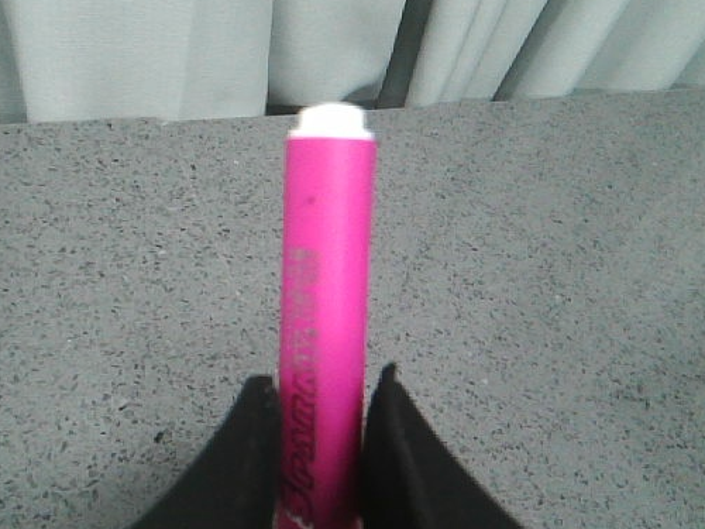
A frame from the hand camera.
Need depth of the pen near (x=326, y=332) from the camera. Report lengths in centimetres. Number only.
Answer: 10.1
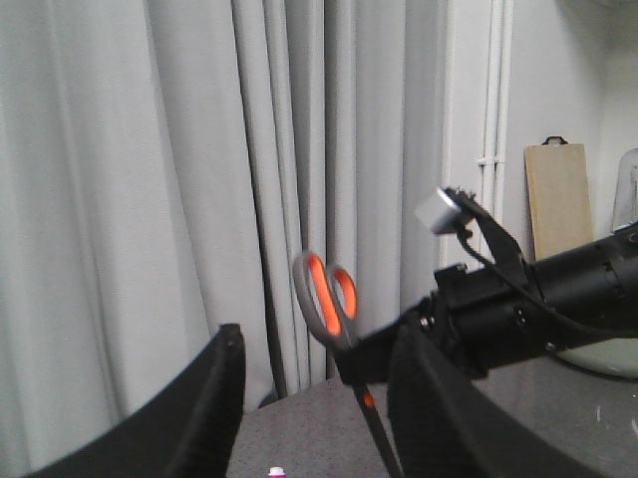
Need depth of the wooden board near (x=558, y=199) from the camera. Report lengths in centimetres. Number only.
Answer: 121.0
